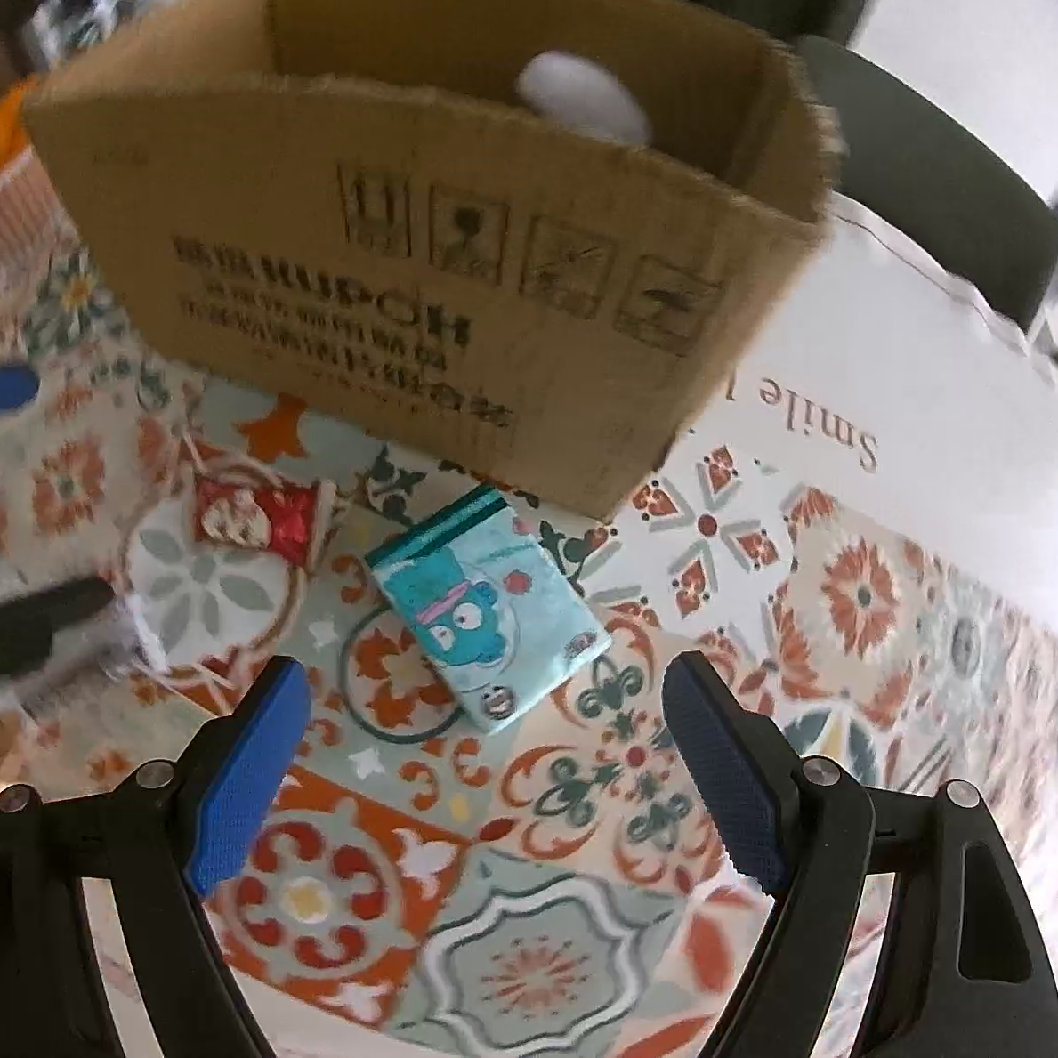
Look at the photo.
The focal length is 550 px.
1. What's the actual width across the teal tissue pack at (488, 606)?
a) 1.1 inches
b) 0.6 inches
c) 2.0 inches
c)
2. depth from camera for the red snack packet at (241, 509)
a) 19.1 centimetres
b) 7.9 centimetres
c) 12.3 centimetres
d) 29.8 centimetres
a)
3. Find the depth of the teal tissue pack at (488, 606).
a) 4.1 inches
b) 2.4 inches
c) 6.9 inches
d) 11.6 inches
c)
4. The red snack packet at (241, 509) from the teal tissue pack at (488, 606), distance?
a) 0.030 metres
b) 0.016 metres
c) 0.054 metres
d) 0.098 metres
d)
